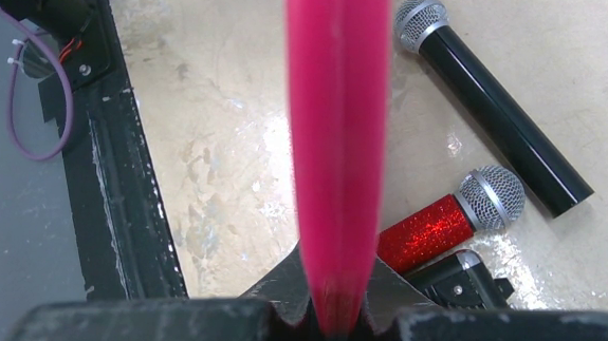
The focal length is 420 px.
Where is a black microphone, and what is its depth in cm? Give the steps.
Pixel: (423, 31)
Opposite edges: (404, 2), (570, 207)
Span in pixels = √((570 - 404)² + (207 - 2)²) = 264 px
Actual span ≈ 22.3 cm
Distance = focal length · actual span / span in pixels = 420 · 22.3 / 264 = 35.5 cm
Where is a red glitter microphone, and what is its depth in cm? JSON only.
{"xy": [489, 201], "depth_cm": 30.6}
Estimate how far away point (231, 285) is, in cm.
39.9
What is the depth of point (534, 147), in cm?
32.2
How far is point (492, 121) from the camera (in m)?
0.340
